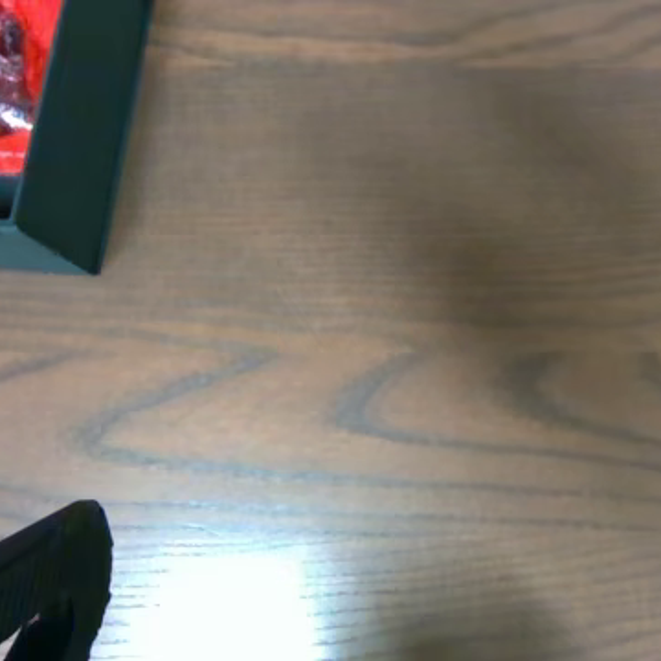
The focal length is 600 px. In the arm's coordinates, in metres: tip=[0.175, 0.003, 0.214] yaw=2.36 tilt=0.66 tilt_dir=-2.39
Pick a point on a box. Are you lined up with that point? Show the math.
Box: pixel (46, 237)
Where the gripper would land if lowered vertically: (378, 491)
Offset right in the picture ≈ -0.158 m
Offset up in the picture ≈ 0.117 m
Picture right, in the arm's axes = (cos(yaw), sin(yaw)) = (cos(2.36), sin(2.36)) = (-0.710, 0.704)
Picture up, in the arm's axes = (-sin(yaw), cos(yaw)) = (-0.704, -0.710)
Move = offset right * picture right + offset up * picture up = -0.158 * (-0.710, 0.704) + 0.117 * (-0.704, -0.710) = (0.030, -0.194) m
New position = tip + move = (0.175, 0.003) + (0.030, -0.194) = (0.205, -0.191) m
Distance to move = sqrt(0.030^2 + (-0.194)^2) = 0.196 m
Lined up (within 0.02 m)? 0.196 >= 0.02, so no
